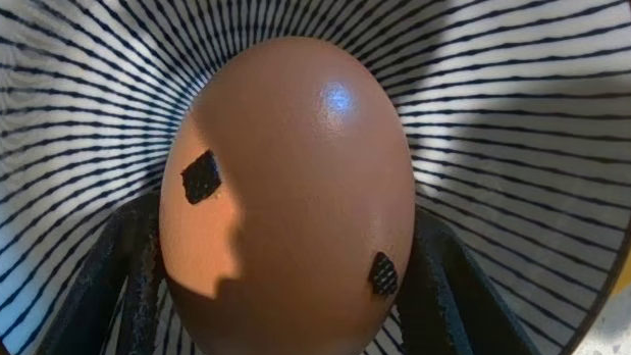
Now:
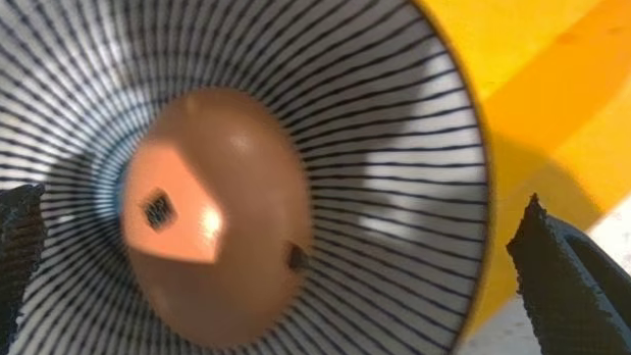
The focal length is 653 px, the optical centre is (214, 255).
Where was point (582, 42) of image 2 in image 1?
out of view
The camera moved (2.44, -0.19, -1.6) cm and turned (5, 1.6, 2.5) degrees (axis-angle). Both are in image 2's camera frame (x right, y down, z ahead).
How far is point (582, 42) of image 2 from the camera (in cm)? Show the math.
Same point in image 1: out of view, so can't triangulate
Depth by eye ≈ 18.3 cm
